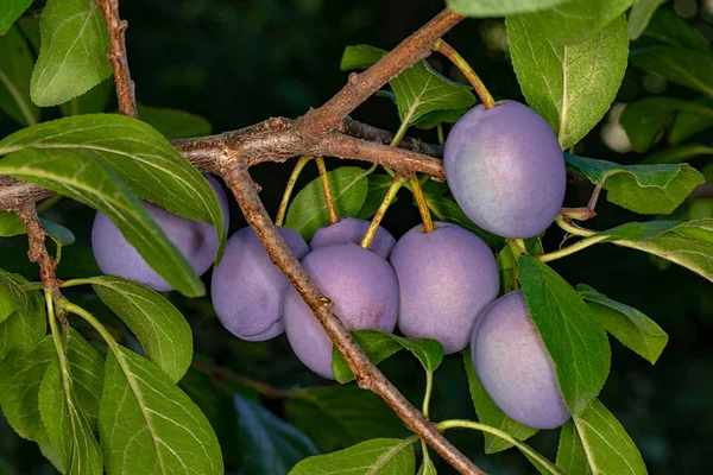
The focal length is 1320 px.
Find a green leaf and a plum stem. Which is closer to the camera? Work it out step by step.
Green leaf: at (566, 333), depth ≈ 39.6 cm
Plum stem: at (382, 211), depth ≈ 44.1 cm
Depths: 39.6 < 44.1
Closer to the camera: green leaf
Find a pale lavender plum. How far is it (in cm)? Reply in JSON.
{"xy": [517, 365], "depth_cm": 42.0}
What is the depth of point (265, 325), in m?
0.460
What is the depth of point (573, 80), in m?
0.433
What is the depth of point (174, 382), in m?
0.441
